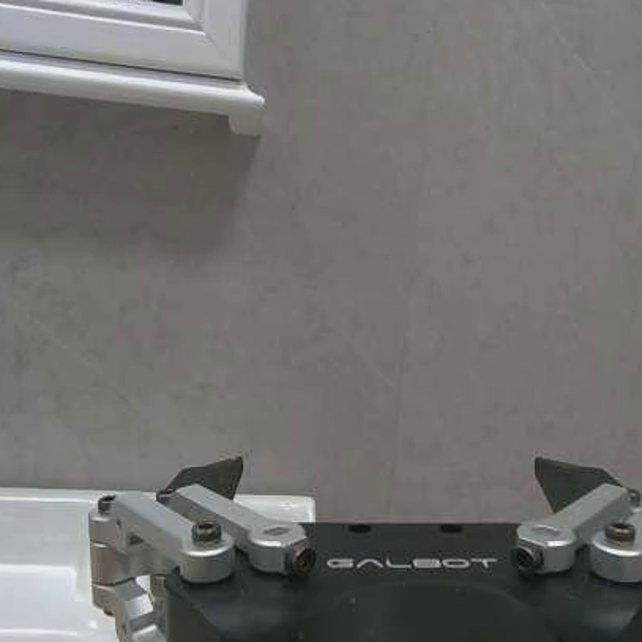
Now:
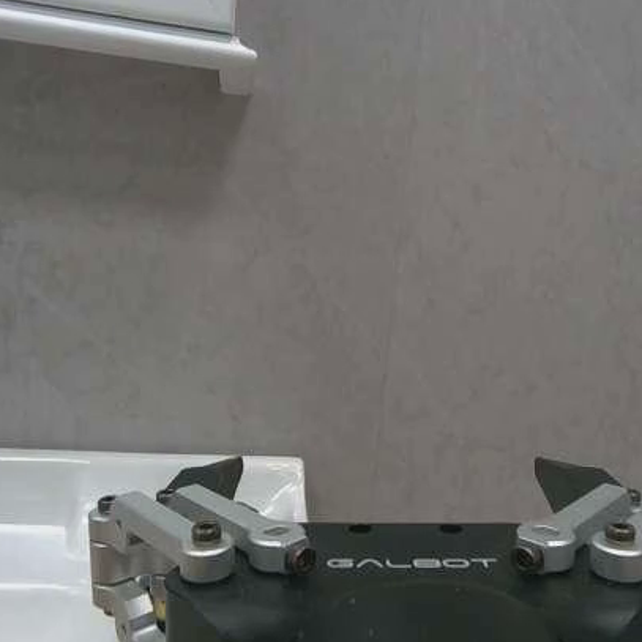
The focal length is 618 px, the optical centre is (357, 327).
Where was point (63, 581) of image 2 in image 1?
[73, 625]
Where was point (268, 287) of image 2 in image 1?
[279, 326]
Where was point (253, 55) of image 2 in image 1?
[261, 101]
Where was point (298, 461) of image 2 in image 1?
[311, 501]
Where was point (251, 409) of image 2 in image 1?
[262, 447]
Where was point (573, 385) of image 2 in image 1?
[590, 421]
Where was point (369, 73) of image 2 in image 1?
[380, 111]
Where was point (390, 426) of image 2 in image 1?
[403, 464]
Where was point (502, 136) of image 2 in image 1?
[515, 171]
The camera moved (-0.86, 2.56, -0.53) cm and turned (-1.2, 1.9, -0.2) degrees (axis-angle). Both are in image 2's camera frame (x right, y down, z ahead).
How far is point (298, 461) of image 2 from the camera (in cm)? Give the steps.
Match in image 1: (311, 501)
Lens distortion: small
Without the rotation = (311, 501) rotated by (1.2, -1.9, 0.2) degrees = (290, 487)
Disparity in y = 487 − 461 = 26 px
Pixels from centre = 487 − 327 = 160 px
Depth = (focal length × move down − pixels from centre × move ahead) / disparity = (618 × 2.56 − 160 × (-0.53)) / 26 = (1582.08 − (-84.8)) / 26 = 1666.88 / 26 = 64.1 cm
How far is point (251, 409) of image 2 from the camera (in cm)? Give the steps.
Match in image 1: (262, 447)
Lens distortion: small
Without the rotation = (262, 447) rotated by (1.2, -1.9, 0.2) degrees = (241, 434)
Disparity in y = 434 − 409 = 25 px
Pixels from centre = 434 − 327 = 107 px
Depth = (focal length × move down − pixels from centre × move ahead) / disparity = (618 × 2.56 − 107 × (-0.53)) / 25 = (1582.08 − (-56.71)) / 25 = 1638.79 / 25 = 65.6 cm
